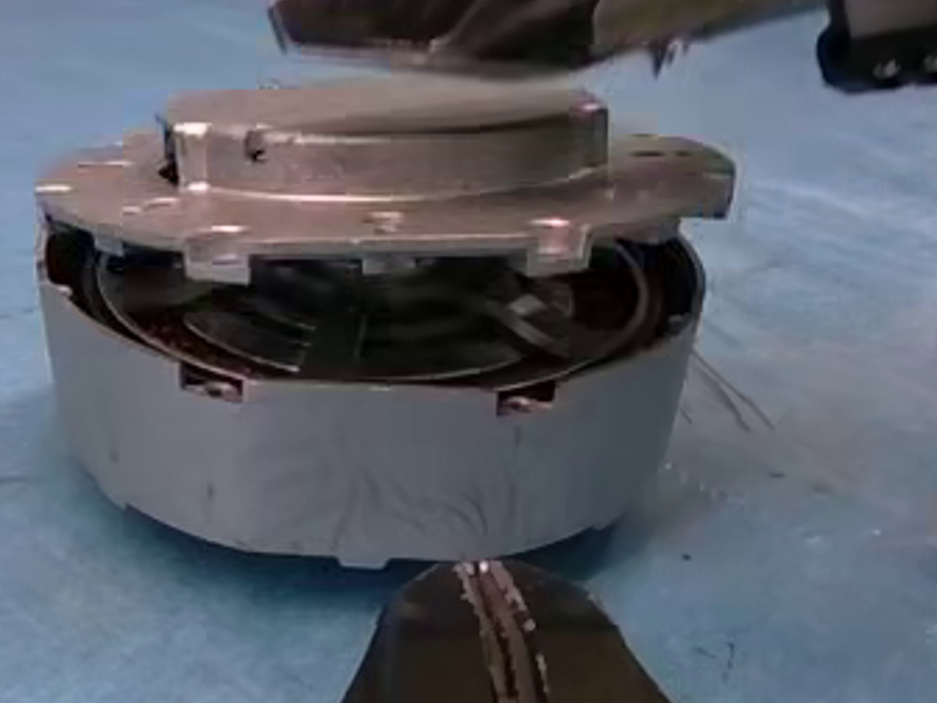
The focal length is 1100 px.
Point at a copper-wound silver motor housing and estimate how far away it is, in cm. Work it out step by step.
Location: (369, 322)
Endpoints: (47, 332), (699, 312)
Apparent span = √((699 − 47)² + (332 − 312)²) = 652 px
True span ≈ 8.2 cm
Depth = focal length × true span ÷ apparent span = 1100 × 8.2 ÷ 652 = 13.8 cm
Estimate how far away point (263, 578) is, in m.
0.147
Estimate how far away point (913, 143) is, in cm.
34.5
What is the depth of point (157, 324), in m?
0.132
